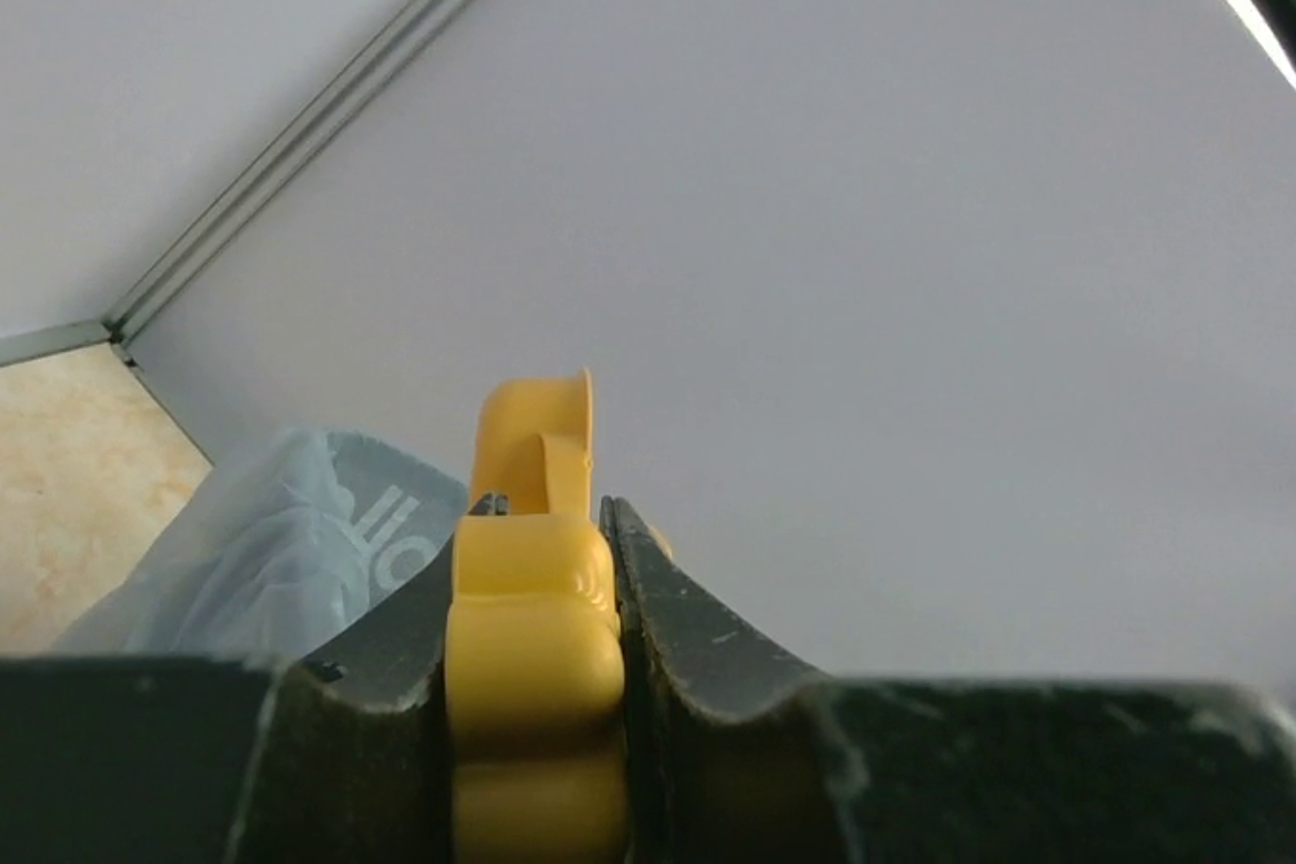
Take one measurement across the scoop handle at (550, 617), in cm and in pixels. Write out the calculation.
True size ≈ 1.7 cm
Edges: (447, 619), (618, 617)
Apparent size = √((618 − 447)² + (619 − 617)²) = 171 px
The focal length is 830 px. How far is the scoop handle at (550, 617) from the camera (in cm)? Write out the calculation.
Distance = focal length × true size ÷ apparent size = 830 × 1.7 ÷ 171 = 8.3 cm
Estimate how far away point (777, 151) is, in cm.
73.7
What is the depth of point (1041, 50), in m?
0.689
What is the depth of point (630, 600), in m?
0.099
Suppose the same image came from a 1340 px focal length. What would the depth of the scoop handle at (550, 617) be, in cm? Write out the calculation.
Distance = focal length × true size ÷ apparent size = 1340 × 1.7 ÷ 171 = 13.3 cm
